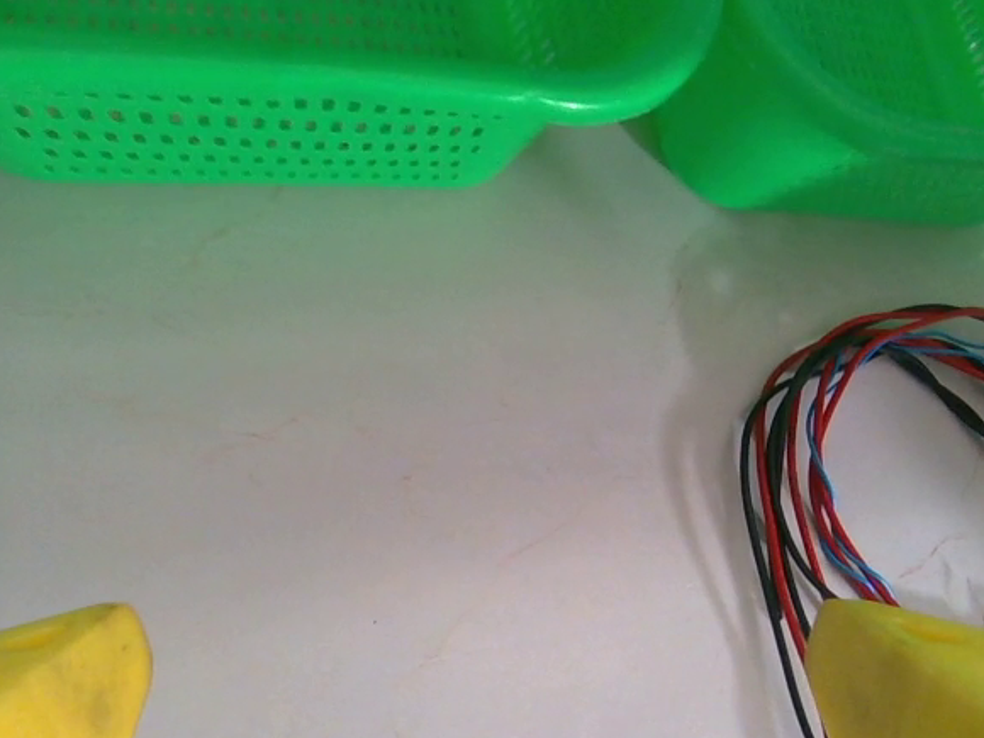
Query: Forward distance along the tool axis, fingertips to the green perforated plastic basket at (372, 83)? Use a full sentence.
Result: Along the tool axis, the green perforated plastic basket at (372, 83) sits beyond the tool tip by 10.0 centimeters.
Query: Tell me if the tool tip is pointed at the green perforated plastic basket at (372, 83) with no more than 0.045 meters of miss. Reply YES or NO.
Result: NO.
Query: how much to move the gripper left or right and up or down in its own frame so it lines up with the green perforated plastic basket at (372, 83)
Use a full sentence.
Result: Aligning the claw with the green perforated plastic basket at (372, 83) in the tool frame takes 2.4 centimeters left and 6.9 centimeters up.
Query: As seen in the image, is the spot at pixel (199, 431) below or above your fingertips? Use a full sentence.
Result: The spot at pixel (199, 431) appears above the fingertips in the image.
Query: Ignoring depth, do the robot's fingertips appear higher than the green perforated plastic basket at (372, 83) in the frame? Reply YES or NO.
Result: NO.
